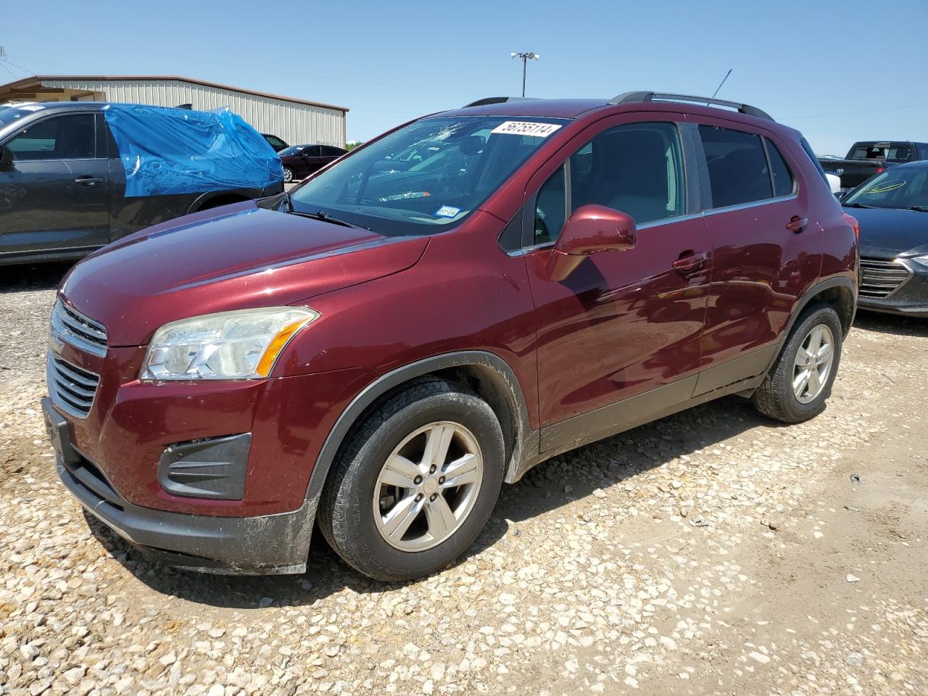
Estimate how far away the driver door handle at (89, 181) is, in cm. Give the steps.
Opposite edges: (74, 180), (104, 180)
Real size ≈ 29.7 cm
Apparent size = 104 − 74 = 30 px
Focal length ≈ 710 px
Depth = focal length × real size / apparent size = 710 × 29.7 / 30 = 702.9 cm
